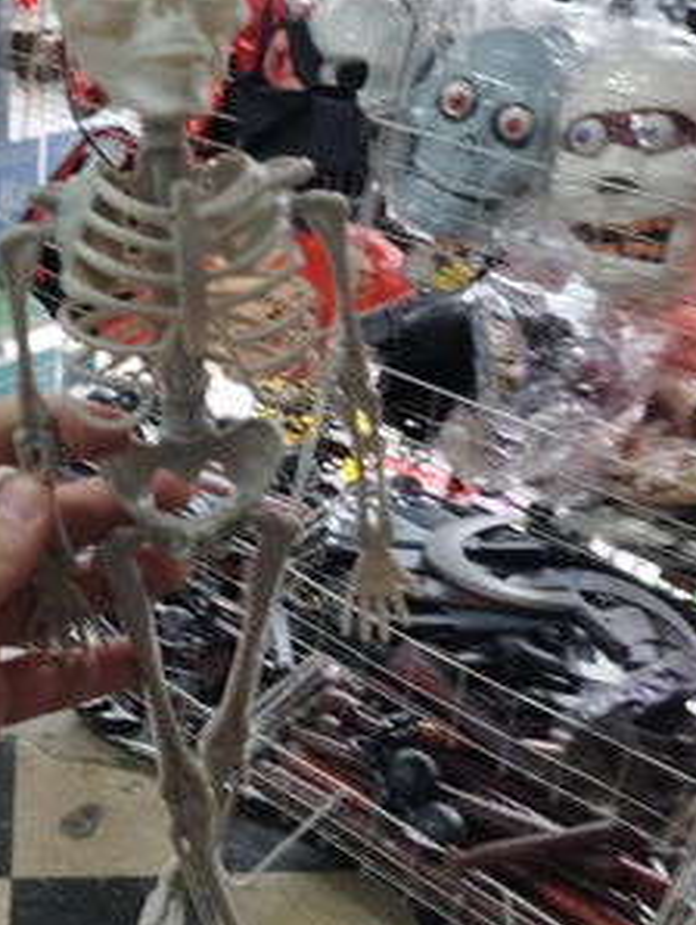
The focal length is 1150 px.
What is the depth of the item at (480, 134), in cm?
141.2
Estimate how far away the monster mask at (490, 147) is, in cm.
141.2
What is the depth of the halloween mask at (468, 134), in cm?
141.2
